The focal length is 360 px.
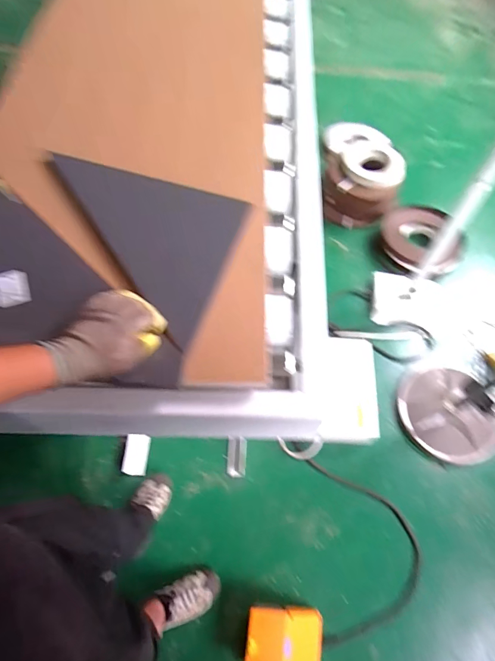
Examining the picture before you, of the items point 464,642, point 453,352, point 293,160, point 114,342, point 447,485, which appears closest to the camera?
point 114,342

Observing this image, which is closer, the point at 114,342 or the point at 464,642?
the point at 114,342

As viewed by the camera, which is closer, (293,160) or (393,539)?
(293,160)

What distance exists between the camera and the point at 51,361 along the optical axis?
0.466 metres

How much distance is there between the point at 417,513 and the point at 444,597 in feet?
0.871

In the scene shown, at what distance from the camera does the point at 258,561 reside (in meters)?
1.218

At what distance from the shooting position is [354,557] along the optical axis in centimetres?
119.3

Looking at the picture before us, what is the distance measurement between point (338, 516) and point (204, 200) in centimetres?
114.3

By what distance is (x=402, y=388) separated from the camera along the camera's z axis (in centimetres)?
148.6

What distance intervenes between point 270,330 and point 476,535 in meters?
1.211

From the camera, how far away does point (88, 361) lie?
50.0 cm

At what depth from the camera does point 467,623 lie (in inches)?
40.48

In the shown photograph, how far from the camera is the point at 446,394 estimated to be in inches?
55.96

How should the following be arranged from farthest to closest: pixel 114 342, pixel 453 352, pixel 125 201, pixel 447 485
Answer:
1. pixel 453 352
2. pixel 447 485
3. pixel 125 201
4. pixel 114 342

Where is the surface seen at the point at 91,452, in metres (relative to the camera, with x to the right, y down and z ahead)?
(-0.568, 0.455, 1.359)

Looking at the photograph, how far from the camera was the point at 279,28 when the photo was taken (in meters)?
1.132

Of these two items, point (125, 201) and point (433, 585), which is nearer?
point (125, 201)

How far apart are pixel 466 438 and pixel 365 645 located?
80.6 centimetres

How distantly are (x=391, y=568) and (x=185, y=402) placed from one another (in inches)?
43.18

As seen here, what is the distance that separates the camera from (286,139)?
0.889 meters

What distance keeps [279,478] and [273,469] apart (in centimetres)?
4.0

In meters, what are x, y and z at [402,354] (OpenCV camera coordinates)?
(0.701, 0.111, 1.576)

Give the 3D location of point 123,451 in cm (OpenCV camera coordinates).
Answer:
(-44.7, 44.7, 133.9)
